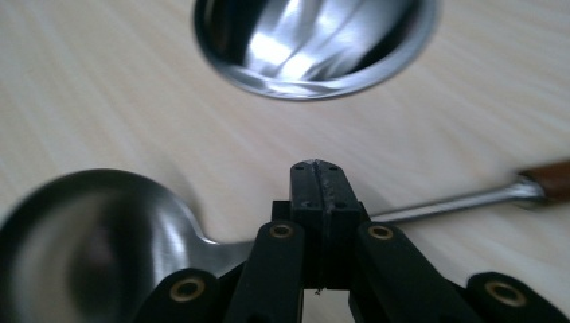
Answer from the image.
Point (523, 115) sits 136 millimetres from the camera.
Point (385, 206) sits 128 millimetres from the camera.
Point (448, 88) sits 146 millimetres from the camera.
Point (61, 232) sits 122 millimetres from the camera.
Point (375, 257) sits 60 millimetres from the camera.
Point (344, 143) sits 142 millimetres from the camera.
